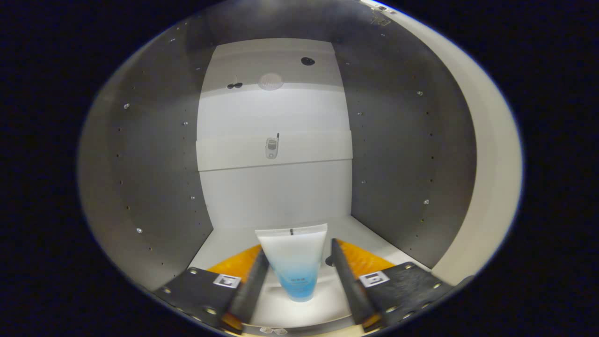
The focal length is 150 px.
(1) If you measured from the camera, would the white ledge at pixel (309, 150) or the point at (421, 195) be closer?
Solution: The point at (421, 195) is in front.
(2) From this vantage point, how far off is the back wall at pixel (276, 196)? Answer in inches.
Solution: Roughly 13.1 inches.
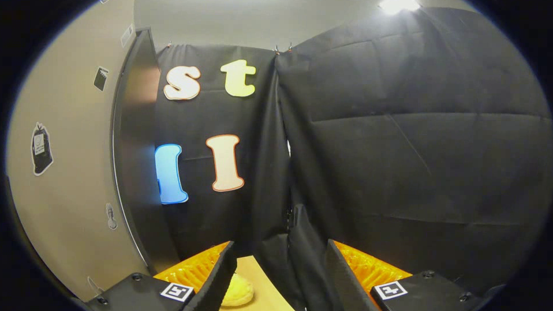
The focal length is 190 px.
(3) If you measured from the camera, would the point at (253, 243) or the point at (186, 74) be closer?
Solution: The point at (186, 74) is in front.
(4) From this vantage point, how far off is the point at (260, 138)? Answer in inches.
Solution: Roughly 36.8 inches.
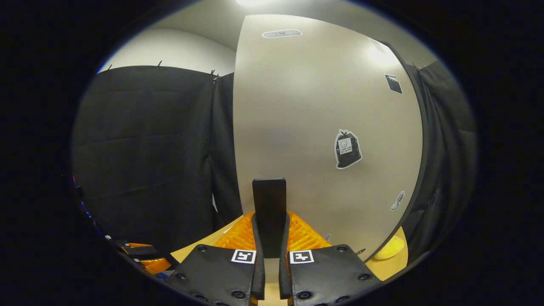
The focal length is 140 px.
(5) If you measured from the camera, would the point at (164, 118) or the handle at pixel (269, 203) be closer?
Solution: The handle at pixel (269, 203) is in front.
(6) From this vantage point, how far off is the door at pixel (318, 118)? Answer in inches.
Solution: Roughly 5.9 inches.
